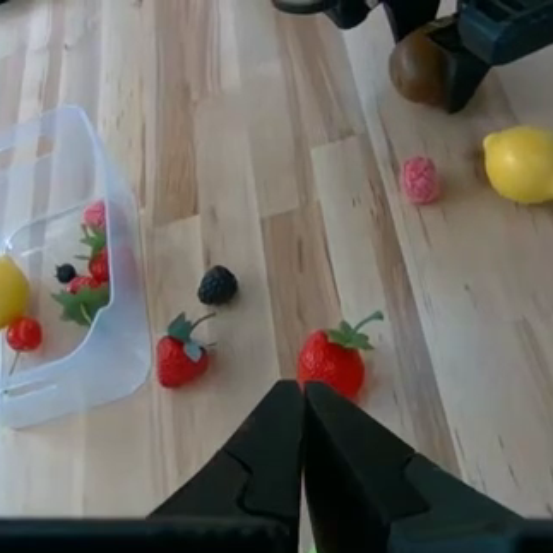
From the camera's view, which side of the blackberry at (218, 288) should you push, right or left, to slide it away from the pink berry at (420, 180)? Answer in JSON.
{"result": "right"}
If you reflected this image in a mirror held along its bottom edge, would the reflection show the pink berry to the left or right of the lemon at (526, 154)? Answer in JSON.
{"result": "left"}
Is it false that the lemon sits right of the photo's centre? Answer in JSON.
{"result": "no"}
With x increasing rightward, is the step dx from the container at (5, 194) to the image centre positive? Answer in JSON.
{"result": "yes"}
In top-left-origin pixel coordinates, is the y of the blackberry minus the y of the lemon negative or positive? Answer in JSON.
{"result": "positive"}
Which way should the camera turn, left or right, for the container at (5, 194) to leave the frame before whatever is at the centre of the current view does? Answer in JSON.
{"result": "right"}
